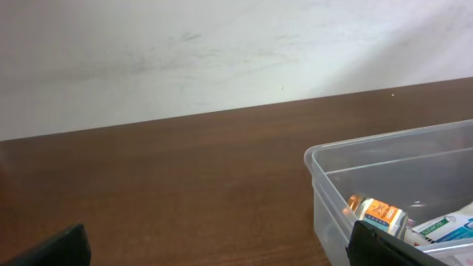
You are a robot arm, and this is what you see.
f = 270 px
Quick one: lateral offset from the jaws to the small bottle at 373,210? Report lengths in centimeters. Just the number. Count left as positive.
-14.5
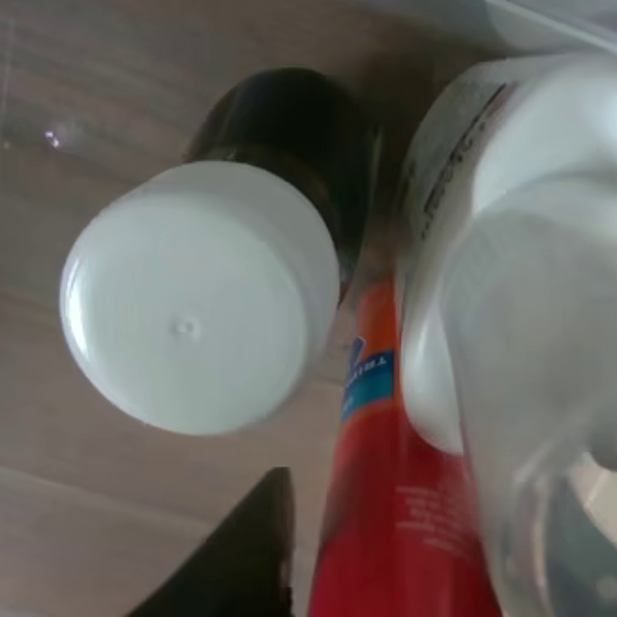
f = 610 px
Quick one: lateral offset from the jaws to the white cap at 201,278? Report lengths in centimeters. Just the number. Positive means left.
1.9
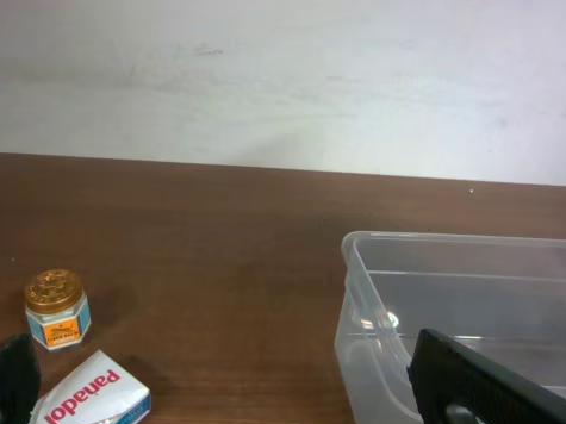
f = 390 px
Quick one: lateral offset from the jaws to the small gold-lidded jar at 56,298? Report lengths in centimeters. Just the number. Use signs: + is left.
12.1
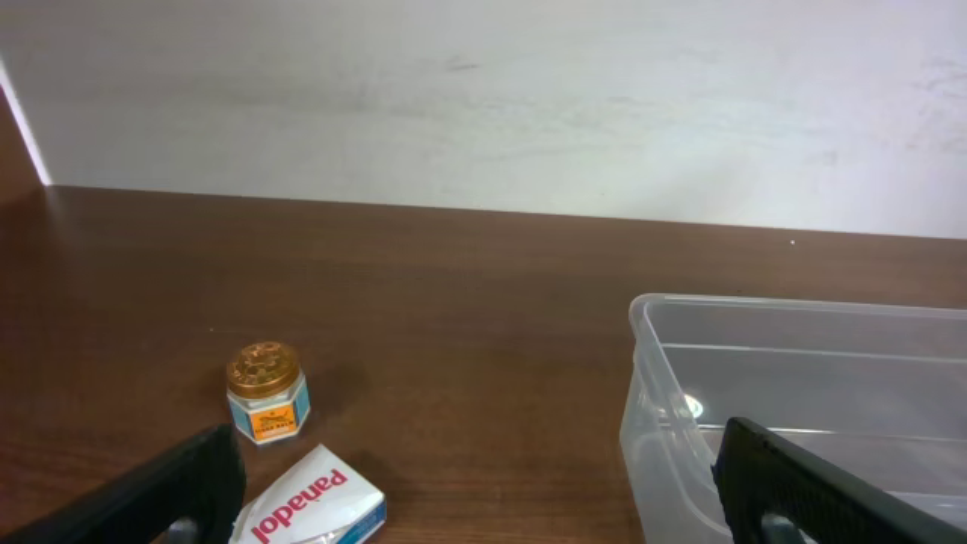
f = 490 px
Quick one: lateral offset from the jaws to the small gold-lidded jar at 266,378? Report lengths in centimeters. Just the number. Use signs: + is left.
12.1
